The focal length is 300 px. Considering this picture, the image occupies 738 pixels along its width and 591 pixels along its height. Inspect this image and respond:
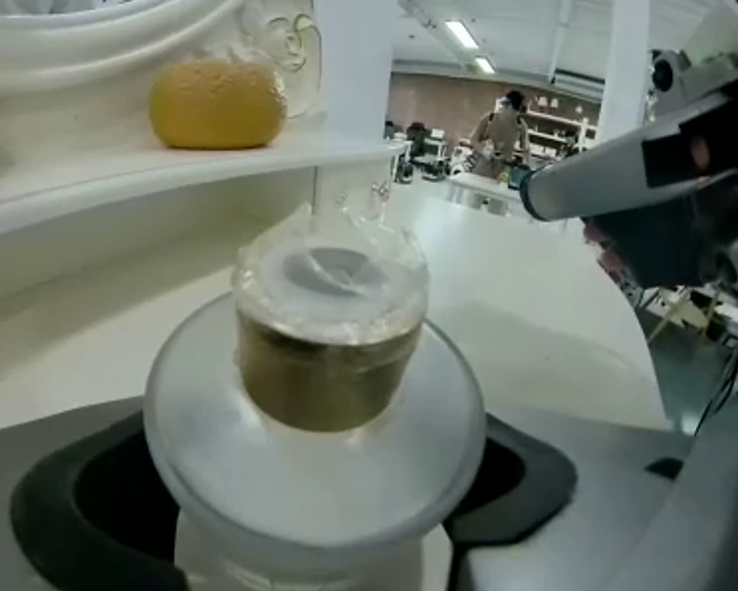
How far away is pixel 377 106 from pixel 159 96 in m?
0.552

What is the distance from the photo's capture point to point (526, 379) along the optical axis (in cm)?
18.4

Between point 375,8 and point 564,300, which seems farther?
point 375,8

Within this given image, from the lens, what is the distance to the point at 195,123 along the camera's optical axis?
14.1cm

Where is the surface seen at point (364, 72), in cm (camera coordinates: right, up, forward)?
(0.7, 40.8, 46.4)

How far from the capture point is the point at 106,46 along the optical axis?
0.347 feet

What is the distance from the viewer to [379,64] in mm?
515

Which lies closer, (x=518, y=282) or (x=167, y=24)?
(x=167, y=24)

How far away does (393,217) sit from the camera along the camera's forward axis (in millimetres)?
385

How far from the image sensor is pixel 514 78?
430.3 centimetres

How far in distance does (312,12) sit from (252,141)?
25.8cm

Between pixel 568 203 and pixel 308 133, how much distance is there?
0.984 feet

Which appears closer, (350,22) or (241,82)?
(241,82)

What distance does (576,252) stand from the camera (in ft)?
1.294

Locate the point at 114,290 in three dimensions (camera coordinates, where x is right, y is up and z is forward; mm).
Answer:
(-170, -3, 157)

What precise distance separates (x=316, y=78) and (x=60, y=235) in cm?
34.4

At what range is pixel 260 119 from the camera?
172 millimetres
